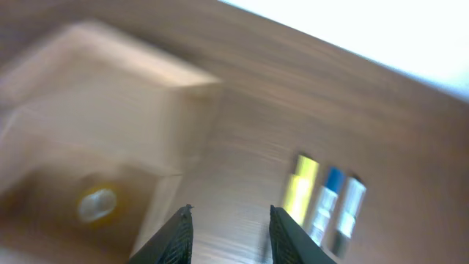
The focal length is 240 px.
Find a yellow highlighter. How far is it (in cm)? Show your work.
Position in the image: (300, 186)
Endpoints: (287, 186), (312, 193)
Span in pixels = sqrt((312 - 287)**2 + (193 - 186)**2) = 26 px
Actual span ~ 4.6 cm
Depth = focal length * actual span / span in pixels = 240 * 4.6 / 26 = 42.5 cm
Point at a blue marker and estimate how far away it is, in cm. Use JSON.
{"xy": [335, 179], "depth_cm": 42.1}
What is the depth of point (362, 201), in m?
0.427
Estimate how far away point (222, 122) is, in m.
0.394
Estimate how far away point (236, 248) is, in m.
0.376
